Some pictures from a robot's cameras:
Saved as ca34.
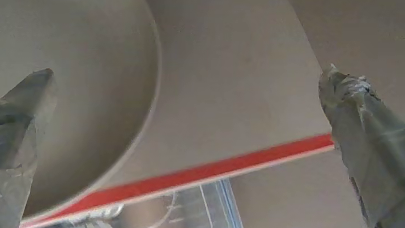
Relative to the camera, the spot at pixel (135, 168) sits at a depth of 9.0 inches.
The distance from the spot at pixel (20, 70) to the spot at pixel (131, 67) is 2.9 inches.
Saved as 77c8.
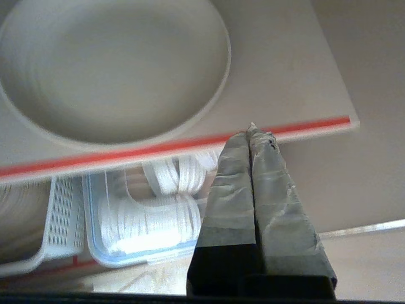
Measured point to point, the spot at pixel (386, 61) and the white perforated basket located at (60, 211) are 20.0 inches apart.
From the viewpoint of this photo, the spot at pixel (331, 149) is 12.1 inches away.
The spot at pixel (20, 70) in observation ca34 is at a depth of 9.0 inches.
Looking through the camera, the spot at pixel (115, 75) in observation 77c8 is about 10.5 inches away.
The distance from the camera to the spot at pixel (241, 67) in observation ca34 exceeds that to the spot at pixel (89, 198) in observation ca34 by 2.2 inches.
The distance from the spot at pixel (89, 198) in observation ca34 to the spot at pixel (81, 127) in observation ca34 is 1.7 inches.
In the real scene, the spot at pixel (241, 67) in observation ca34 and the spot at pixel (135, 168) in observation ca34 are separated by 4.2 inches, point to point.
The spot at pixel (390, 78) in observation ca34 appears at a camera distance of 8.5 inches.
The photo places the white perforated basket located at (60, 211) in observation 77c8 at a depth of 19.0 inches.
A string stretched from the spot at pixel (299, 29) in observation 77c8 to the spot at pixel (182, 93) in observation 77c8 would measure 6.2 inches.
